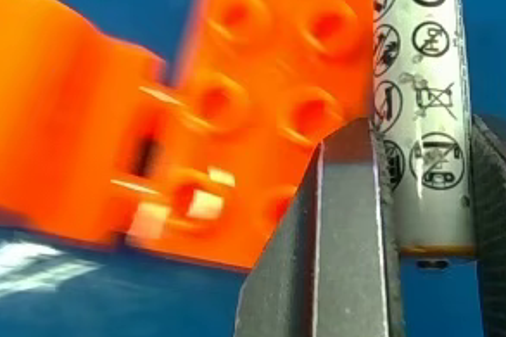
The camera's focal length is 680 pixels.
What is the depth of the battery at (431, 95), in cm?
10.0
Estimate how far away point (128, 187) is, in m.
0.102
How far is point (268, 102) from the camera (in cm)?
10.5
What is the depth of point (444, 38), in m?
0.102
